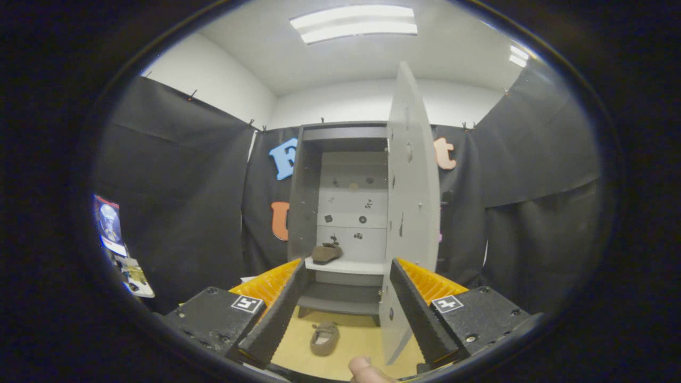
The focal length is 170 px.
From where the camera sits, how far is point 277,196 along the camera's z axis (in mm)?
1155

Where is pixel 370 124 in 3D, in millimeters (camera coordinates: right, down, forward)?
(99, -347, 654)

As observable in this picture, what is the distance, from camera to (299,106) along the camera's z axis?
1704mm

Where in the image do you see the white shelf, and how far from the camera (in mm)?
(346, 266), 639 mm

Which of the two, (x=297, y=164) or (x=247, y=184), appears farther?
(x=247, y=184)

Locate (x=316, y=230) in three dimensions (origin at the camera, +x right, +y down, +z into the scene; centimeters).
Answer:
(-15.1, 18.5, 86.7)

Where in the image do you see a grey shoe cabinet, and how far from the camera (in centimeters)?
(311,186), 80.1 centimeters

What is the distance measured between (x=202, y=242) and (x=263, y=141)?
1.03m

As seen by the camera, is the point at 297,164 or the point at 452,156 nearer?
the point at 297,164

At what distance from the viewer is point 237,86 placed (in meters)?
1.19

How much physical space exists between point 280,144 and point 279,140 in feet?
0.19

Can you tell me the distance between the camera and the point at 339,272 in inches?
22.90

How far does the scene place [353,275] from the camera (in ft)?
2.52

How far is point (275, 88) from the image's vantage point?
69.04 inches

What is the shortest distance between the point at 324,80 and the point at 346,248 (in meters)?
2.18

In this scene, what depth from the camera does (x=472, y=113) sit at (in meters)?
1.11

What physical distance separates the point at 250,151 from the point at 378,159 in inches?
41.81

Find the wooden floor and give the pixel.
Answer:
(362, 340)

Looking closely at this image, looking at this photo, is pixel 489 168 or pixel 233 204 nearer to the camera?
pixel 489 168

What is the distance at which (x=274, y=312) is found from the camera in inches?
2.64
